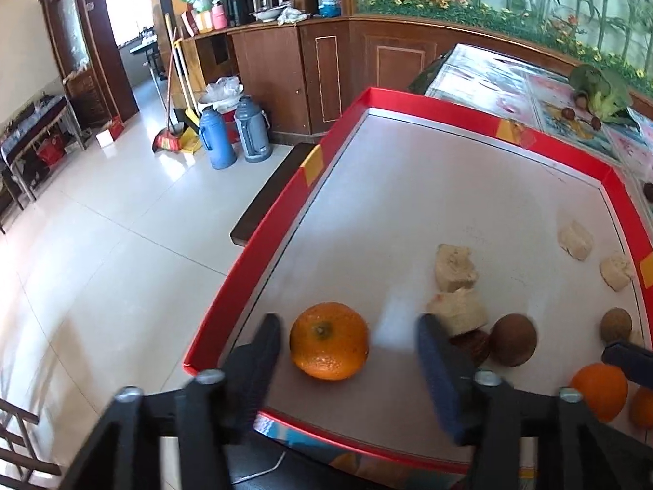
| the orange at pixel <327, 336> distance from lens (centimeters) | 10 |
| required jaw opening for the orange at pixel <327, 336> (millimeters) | 30 |
